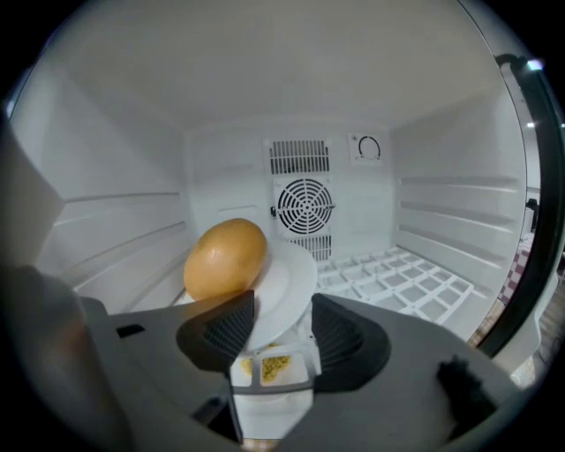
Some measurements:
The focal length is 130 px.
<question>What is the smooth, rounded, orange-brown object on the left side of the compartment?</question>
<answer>It appears to be a rounded fruit or vegetable, although its exact kind is unclear.</answer>
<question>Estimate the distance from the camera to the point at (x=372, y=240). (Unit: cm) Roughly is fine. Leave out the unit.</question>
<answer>21</answer>
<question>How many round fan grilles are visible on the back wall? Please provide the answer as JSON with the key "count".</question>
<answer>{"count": 1}</answer>
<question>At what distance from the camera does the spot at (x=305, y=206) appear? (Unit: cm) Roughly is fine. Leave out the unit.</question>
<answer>19</answer>
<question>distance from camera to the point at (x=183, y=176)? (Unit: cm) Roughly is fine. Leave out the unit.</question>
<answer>16</answer>
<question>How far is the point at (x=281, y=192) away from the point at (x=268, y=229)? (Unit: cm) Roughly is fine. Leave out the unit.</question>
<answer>6</answer>
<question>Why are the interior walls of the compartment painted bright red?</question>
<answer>They are not red; they are white.</answer>
